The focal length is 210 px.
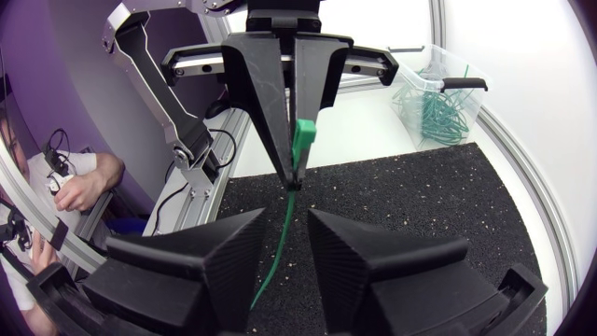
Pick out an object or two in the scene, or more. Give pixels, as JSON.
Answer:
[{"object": "strap", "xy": [279, 252]}, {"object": "transparent bin", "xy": [438, 93]}]

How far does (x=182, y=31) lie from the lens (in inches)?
60.86

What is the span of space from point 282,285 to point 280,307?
0.035 meters

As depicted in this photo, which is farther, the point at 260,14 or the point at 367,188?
the point at 367,188

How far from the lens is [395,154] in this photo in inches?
16.33

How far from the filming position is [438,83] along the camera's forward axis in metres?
0.268

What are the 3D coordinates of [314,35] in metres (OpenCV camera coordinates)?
(0.016, -0.075, 0.116)

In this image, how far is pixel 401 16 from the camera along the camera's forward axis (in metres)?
0.506

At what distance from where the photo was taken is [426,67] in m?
0.503

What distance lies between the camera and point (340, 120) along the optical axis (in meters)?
0.561

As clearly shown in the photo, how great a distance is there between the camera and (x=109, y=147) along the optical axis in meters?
0.968

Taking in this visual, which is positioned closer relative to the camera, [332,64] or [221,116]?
[332,64]

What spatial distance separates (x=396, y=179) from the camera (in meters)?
0.352

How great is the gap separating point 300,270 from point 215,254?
27.7cm

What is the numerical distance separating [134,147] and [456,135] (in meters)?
1.635

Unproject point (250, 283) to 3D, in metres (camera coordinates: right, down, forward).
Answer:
(-0.016, 0.051, 0.074)

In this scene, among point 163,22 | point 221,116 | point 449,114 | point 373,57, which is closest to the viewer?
point 373,57

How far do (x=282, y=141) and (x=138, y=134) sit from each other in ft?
5.007
